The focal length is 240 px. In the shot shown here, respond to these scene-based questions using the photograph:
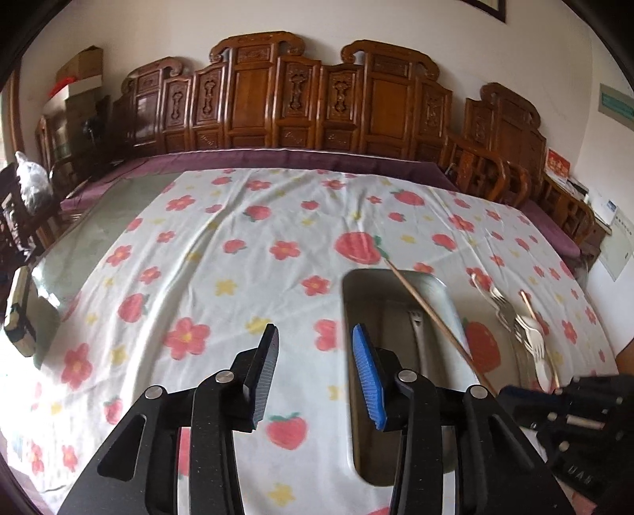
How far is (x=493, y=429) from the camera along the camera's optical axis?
4.9 centimetres

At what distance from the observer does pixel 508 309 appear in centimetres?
27.0

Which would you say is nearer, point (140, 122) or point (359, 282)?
point (359, 282)

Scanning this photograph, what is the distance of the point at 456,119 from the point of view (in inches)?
39.11

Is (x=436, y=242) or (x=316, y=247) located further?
(x=436, y=242)

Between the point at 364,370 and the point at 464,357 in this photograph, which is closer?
the point at 364,370

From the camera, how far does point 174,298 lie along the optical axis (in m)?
0.272

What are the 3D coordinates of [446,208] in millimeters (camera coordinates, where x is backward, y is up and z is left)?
(-508, 146, -308)

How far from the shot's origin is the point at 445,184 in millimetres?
916

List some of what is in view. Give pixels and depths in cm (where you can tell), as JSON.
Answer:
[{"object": "metal utensil", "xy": [416, 321], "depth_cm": 27.3}, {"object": "small box", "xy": [20, 313]}, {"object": "steel tray", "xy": [444, 289], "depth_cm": 24.4}]

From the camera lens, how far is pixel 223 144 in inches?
43.79

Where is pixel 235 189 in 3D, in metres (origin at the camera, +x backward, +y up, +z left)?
(-0.493, 0.176, 0.178)

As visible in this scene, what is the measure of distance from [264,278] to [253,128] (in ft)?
3.571

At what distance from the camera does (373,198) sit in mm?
496

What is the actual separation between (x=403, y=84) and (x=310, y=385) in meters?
1.326

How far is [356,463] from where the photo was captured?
0.157 meters

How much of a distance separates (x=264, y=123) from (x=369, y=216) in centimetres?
96.0

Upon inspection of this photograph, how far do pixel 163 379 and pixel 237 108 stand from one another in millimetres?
1278
